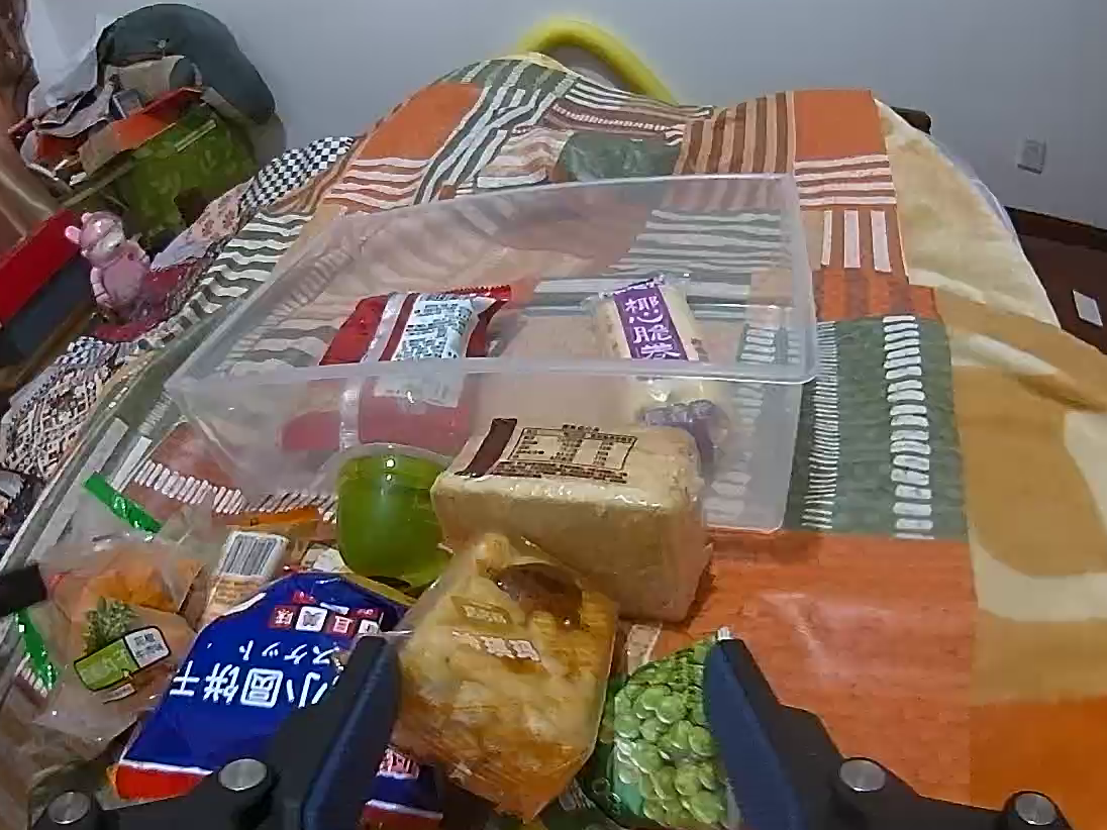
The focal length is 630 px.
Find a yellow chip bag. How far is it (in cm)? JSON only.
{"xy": [506, 692], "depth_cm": 12.6}
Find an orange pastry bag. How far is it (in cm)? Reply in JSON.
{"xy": [112, 611], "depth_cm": 16.3}
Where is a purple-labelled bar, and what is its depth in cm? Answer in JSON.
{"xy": [650, 328], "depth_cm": 25.9}
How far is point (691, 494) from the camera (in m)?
0.17
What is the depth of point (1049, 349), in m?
0.23
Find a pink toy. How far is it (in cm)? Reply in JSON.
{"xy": [112, 257], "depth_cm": 86.8}
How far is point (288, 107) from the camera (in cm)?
143.5
